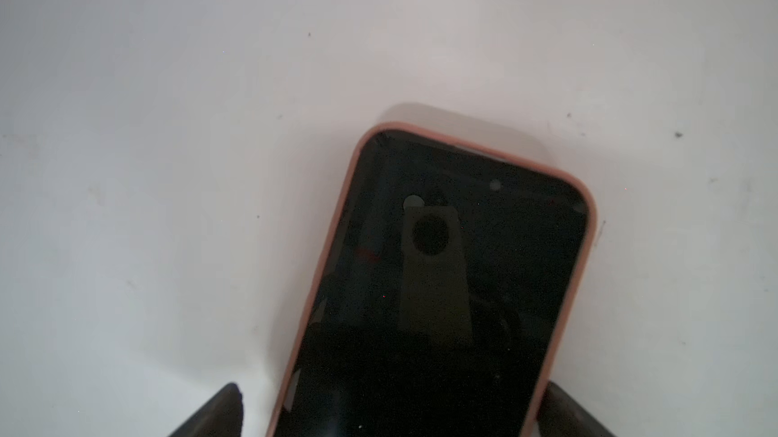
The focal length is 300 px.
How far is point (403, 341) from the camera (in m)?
0.092
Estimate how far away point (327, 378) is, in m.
0.094
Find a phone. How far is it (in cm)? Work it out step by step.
Position in the image: (459, 241)
Opposite edges: (306, 305), (547, 380)
Apparent span = √((547 − 306)² + (380 − 305)²) = 252 px
Actual span ≈ 7.3 cm
Distance = focal length × actual span / apparent span = 300 × 7.3 / 252 = 8.7 cm
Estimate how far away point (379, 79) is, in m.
0.101
